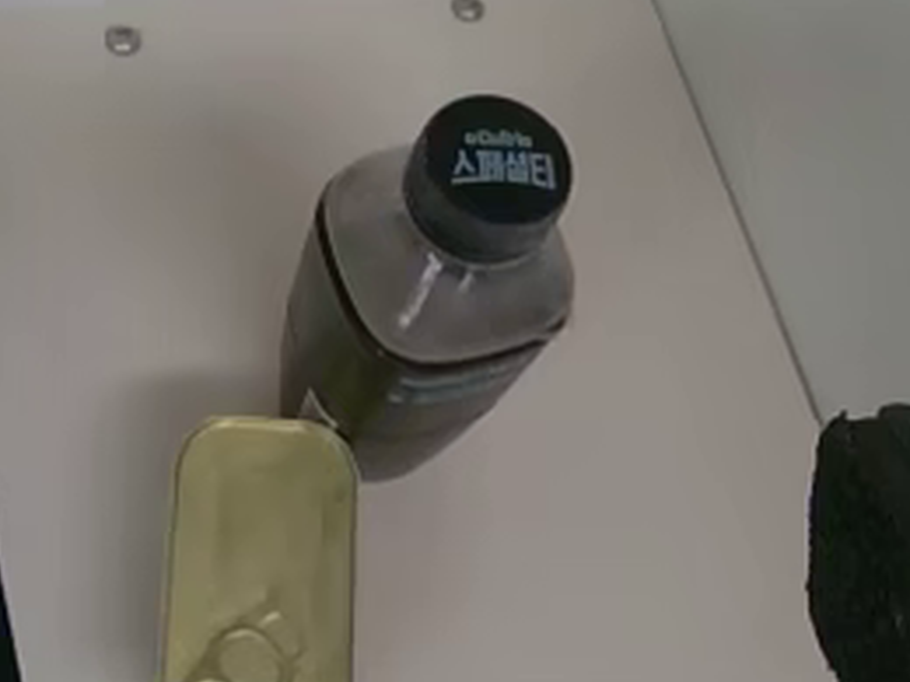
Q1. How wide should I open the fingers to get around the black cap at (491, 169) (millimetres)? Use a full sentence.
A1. To fit around the black cap at (491, 169), the fingers should spread 38 mm.

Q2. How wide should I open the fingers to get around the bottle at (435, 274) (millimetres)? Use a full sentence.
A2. To fit around the bottle at (435, 274), the fingers should spread 74 mm.

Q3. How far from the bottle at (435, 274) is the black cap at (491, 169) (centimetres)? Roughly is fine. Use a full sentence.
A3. The Euclidean distance from the black cap at (491, 169) to the bottle at (435, 274) measures 3 cm.

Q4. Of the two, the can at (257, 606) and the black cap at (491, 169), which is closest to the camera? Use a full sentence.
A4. Between the can at (257, 606) and the black cap at (491, 169), the one more in the foreground is the black cap.

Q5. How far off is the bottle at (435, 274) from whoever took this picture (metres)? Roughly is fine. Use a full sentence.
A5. The bottle at (435, 274) appears at a camera distance of 0.35 m.

